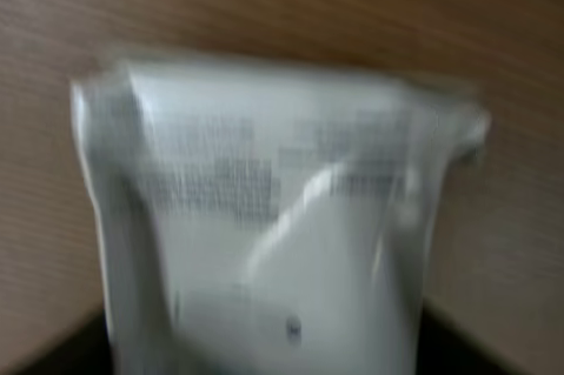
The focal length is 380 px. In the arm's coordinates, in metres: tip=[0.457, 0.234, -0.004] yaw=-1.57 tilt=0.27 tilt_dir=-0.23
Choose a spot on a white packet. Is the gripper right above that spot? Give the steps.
White packet: pixel (265, 165)
Where the gripper would land: (266, 290)
Error right in the picture ≈ -0.001 m
Error up in the picture ≈ 0.037 m
Picture right, in the arm's axes = (cos(yaw), sin(yaw)) = (cos(-1.57), sin(-1.57)) = (0.001, -1.000)
Picture up, in the arm's axes = (-sin(yaw), cos(yaw)) = (1.000, 0.001)
Move = error right × picture right + error up × picture up = -0.001 × (0.001, -1.000) + 0.037 × (1.000, 0.001) = (0.037, 0.001) m
New position = tip + move = (0.457, 0.234) + (0.037, 0.001) = (0.494, 0.235) m
Length of the move = √(0.037² + 0.001²) = 0.037 m
Lined up (within 0.02 m)? 0.037 ≥ 0.02, so no
